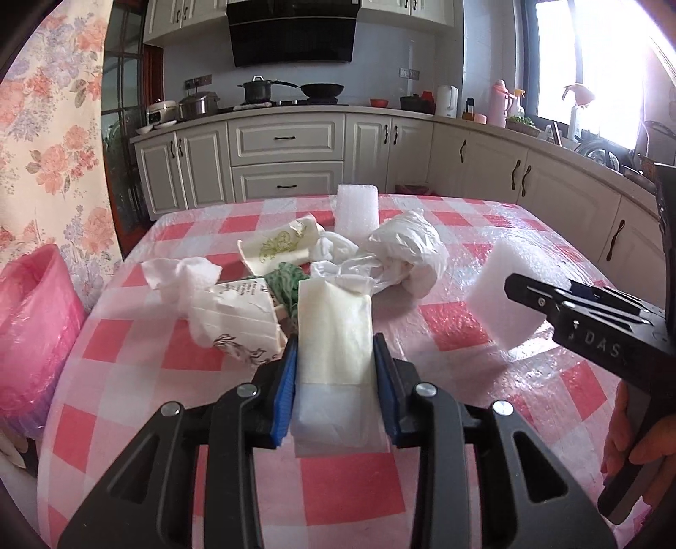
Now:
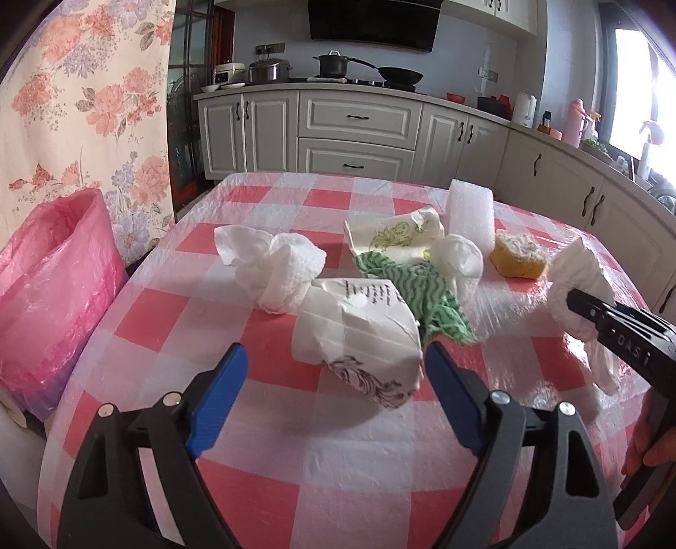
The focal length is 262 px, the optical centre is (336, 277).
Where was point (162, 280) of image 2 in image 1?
[113, 311]
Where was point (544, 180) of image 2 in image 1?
[471, 164]
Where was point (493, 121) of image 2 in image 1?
[416, 118]
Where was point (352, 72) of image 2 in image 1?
[275, 94]
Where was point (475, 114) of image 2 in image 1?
[398, 115]
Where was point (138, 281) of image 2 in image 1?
[95, 315]
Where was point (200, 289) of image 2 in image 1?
[140, 313]
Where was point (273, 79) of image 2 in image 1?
[202, 113]
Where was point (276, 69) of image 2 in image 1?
[204, 102]
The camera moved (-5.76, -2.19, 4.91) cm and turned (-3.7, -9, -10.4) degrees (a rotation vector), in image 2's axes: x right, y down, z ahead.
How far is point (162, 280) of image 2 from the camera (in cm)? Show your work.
Match in image 1: (113, 311)
Lens distortion: too large to triangulate
Depth ≈ 20.2 cm
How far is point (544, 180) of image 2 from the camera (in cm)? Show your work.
Match in image 1: (471, 164)
Lens distortion: too large to triangulate
Depth ≈ 89.3 cm
